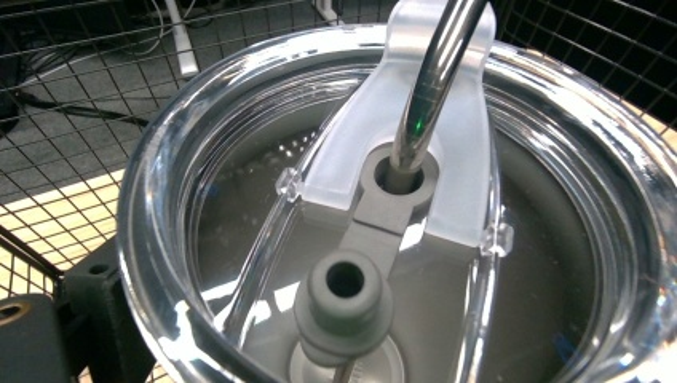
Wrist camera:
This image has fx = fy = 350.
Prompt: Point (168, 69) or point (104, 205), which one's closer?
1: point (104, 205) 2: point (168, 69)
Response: 1

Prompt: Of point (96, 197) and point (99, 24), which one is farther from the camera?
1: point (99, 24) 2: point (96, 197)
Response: 1

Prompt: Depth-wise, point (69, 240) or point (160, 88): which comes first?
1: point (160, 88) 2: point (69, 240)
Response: 2

